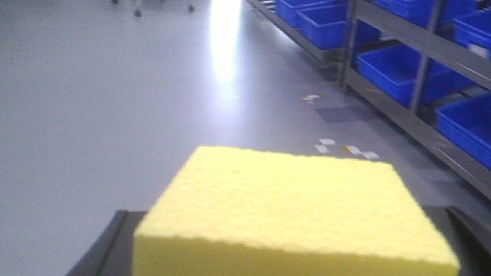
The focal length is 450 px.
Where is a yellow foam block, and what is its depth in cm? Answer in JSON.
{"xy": [269, 253], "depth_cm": 7.2}
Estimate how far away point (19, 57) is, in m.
2.73
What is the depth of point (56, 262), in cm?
137.0
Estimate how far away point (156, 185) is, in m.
1.75
